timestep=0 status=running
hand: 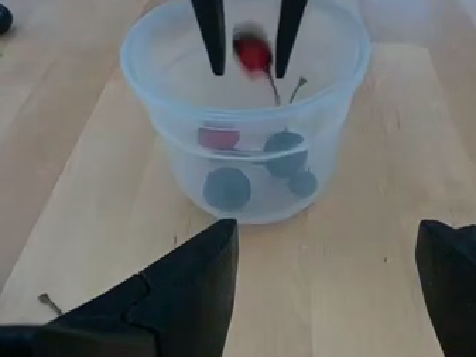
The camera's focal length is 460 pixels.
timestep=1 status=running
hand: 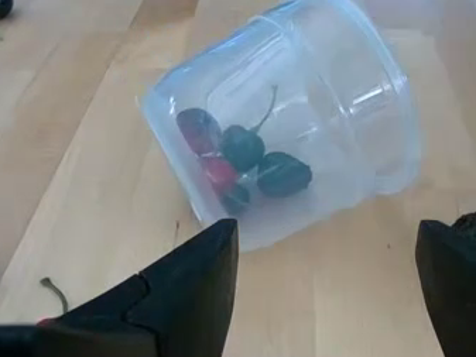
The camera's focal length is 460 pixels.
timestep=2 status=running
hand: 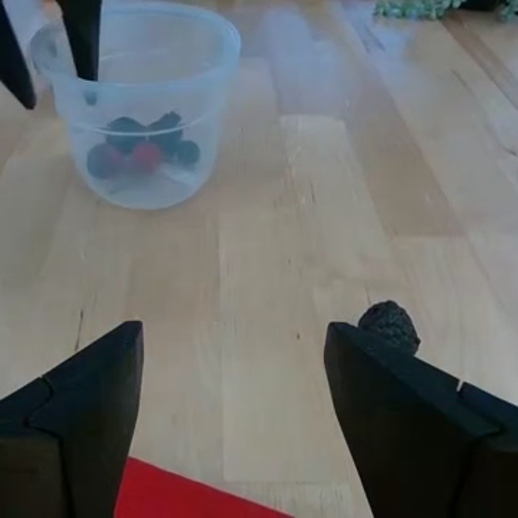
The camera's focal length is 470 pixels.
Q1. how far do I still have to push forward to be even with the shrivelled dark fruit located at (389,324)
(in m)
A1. 0.084 metres

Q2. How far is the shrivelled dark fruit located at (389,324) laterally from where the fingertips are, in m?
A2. right 0.073 metres

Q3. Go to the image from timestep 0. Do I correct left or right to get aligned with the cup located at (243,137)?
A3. left

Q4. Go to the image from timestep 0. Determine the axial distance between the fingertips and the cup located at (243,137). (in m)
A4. 0.066 metres

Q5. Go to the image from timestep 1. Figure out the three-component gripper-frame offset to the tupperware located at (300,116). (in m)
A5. left 0.007 metres / up 0.015 metres / forward 0.062 metres

